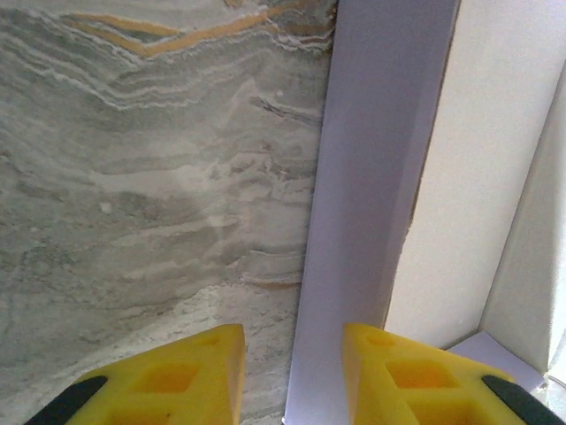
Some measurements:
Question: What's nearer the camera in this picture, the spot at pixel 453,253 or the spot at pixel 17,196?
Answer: spot at pixel 17,196

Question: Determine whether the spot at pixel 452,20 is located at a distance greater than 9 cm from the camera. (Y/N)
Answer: N

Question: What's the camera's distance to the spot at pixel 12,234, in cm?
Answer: 7.4

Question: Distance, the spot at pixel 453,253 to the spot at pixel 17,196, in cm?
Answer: 16.5

